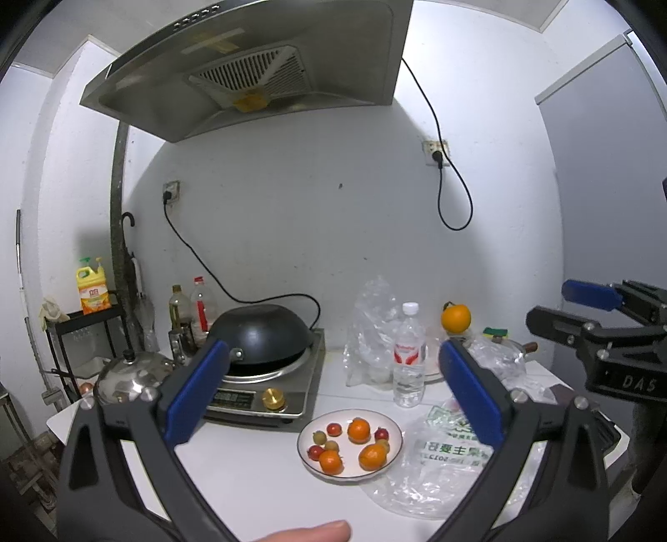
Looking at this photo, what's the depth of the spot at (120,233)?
32 inches.
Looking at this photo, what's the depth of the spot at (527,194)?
28 inches.
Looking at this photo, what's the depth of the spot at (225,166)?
32 inches.
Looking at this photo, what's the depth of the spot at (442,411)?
16 inches.
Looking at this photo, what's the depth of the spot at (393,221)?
31 inches.
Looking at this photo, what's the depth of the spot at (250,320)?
24 inches.
